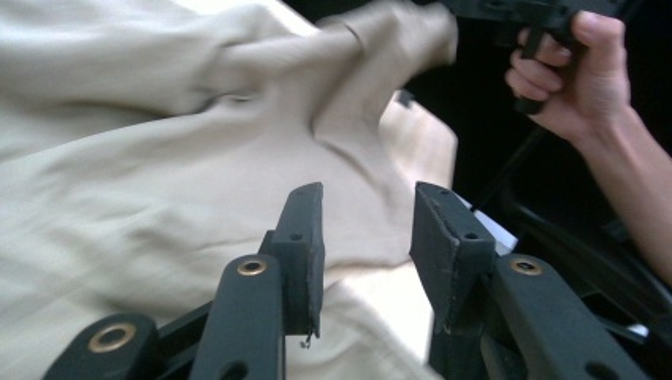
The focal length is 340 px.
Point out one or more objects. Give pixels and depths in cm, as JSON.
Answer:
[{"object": "cloth", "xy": [159, 159], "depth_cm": 19.2}]

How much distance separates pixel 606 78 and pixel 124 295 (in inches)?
13.95

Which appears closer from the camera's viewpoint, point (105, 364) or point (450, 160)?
point (105, 364)

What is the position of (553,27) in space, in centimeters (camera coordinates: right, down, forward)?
(16.3, -12.0, 25.2)

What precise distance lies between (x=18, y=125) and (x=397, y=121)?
13.25 inches

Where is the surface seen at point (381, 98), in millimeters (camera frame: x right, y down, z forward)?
(42, -81, 306)

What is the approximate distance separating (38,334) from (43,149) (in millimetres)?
98

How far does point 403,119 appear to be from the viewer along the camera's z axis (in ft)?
1.378

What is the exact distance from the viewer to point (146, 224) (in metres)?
0.158

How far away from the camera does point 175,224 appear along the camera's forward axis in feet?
0.544

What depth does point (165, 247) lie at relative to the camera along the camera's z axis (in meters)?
0.158

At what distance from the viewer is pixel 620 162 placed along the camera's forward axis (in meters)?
0.304

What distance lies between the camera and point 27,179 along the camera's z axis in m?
0.146

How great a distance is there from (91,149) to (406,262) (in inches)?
8.12

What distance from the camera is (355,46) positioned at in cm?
26.6

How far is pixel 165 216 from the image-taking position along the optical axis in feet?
0.542

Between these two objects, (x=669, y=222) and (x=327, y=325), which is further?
(x=669, y=222)
